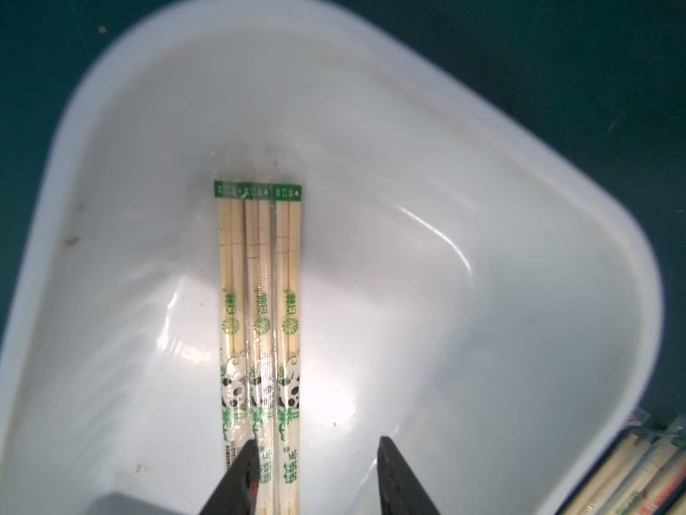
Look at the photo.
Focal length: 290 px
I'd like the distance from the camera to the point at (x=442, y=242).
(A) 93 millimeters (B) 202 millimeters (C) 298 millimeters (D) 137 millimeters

(D) 137 millimeters

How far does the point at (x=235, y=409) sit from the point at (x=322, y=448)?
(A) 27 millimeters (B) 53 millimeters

(B) 53 millimeters

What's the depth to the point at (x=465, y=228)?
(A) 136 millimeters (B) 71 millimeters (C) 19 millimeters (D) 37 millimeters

(A) 136 millimeters

